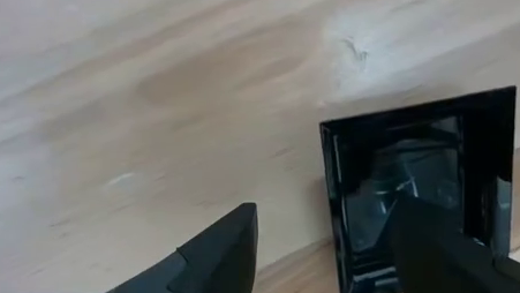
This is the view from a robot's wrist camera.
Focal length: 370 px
axial distance tip to the small square black plate at (484, 139): 1.4 cm
gripper line to the small square black plate at (484, 139), vertical (wrist cam): up by 2.2 cm
sideways move to the small square black plate at (484, 139): right by 4.8 cm
